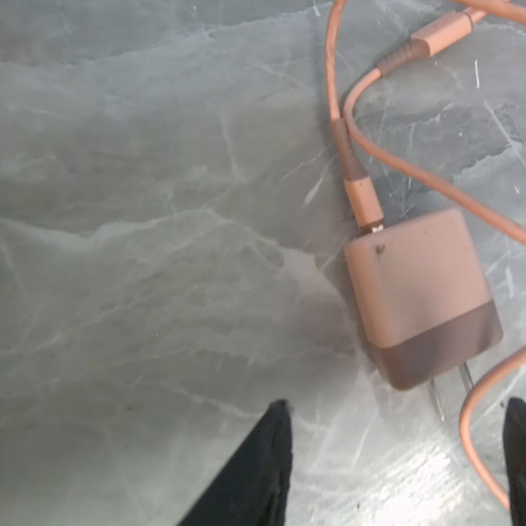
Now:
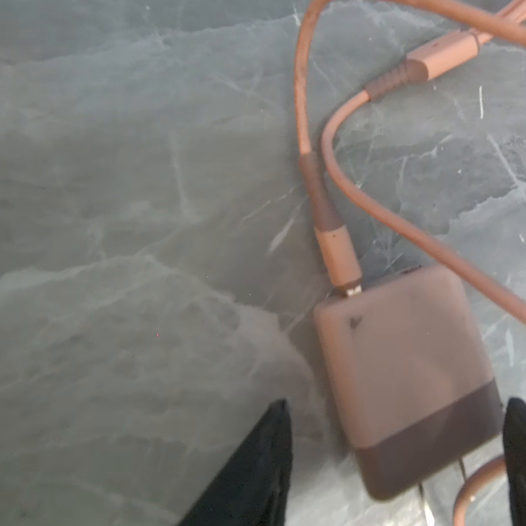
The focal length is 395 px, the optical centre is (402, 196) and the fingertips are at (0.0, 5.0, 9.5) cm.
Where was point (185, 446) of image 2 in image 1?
[247, 359]
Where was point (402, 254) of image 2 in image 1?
[414, 205]
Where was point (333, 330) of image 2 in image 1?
[362, 256]
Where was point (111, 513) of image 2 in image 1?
[194, 408]
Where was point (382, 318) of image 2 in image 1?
[401, 247]
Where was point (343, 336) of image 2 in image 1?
[371, 260]
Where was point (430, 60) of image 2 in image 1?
[431, 39]
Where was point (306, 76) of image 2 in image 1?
[334, 55]
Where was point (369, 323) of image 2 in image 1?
[391, 250]
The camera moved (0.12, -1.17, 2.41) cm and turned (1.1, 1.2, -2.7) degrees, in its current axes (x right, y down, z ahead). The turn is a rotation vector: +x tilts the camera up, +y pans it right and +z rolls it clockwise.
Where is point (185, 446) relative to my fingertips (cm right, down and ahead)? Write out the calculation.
Same point in image 1: (247, 359)
Lens distortion: small
Without the rotation = (247, 359) rotated by (-1.1, -1.2, 2.7) degrees = (228, 362)
Disparity in y = 362 - 446 = -84 px
Pixels from centre = 362 - 196 = 166 px
Depth = (focal length * move down - pixels from centre * move ahead) / disparity = (395 * (-1.17) - 166 * 2.41) / (-84) = (-462.15 - 400.06) / (-84) = -862.21 / (-84) = 10.3 cm
Right of the camera: about -5.6 cm
Down from the camera: about 6.1 cm
Offset = (right, down, depth) - fingertips = (-5.6, 6.1, 10.3) - (0.0, 5.0, 9.5) = (-5.6, 1.1, 0.8) cm
Between the fingers? no
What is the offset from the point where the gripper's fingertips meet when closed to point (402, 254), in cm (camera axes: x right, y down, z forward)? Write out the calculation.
Same point in image 1: (414, 205)
Lens distortion: small
Without the rotation = (414, 205) rotated by (-1.1, -1.2, 2.7) degrees = (405, 213)
Disparity in y = 213 - 254 = -41 px
Pixels from centre = 213 - 196 = 17 px
Depth = (focal length * move down - pixels from centre * move ahead) / disparity = (395 * (-1.17) - 17 * 2.41) / (-41) = (-462.15 - 40.97) / (-41) = -503.12 / (-41) = 12.3 cm
Right of the camera = (x - centre x) * depth / focal length = (402 - 402) * 12.3 / 395 = 0.0 cm
Down from the camera = (y - centre y) * depth / focal length = (254 - 196) * 12.3 / 395 = 1.8 cm
Offset = (right, down, depth) - fingertips = (0.0, 1.8, 12.3) - (0.0, 5.0, 9.5) = (0.0, -3.2, 2.8) cm
Between the fingers? no
